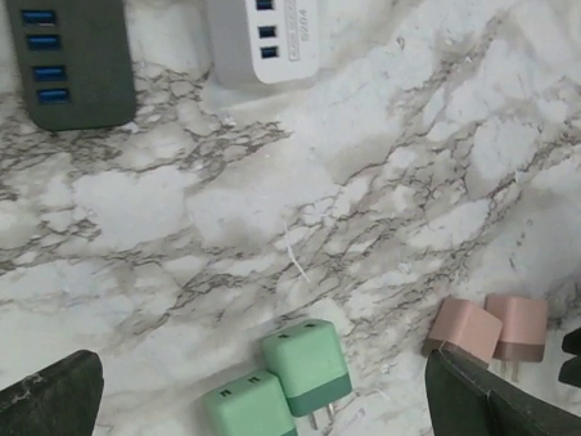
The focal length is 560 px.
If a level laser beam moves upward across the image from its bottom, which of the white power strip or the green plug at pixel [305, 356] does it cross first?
The green plug
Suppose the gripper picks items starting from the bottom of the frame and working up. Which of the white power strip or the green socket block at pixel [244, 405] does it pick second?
The white power strip
